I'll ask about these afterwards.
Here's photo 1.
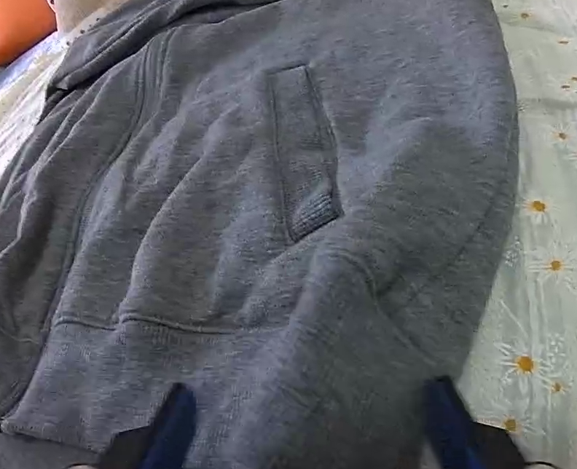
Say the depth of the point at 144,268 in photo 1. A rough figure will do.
18 centimetres.
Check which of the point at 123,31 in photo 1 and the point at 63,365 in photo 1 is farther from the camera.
The point at 123,31 in photo 1.
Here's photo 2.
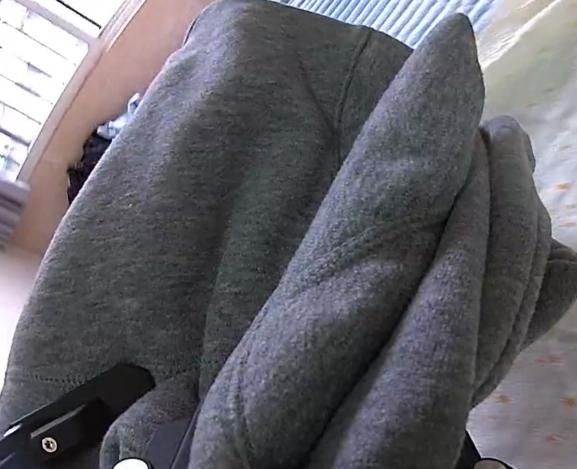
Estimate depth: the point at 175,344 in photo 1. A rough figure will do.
15 centimetres.
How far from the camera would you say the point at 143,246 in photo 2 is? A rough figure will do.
15 centimetres.
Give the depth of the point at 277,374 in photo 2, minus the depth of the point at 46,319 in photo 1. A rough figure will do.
-11 centimetres.
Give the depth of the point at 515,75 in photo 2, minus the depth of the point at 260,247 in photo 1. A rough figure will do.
14 centimetres.
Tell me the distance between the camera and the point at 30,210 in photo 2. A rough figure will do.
229 centimetres.
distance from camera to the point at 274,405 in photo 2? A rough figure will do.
8 centimetres.
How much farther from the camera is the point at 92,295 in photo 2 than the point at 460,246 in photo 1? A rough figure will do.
2 centimetres.
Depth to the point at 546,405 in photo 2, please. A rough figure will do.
21 centimetres.
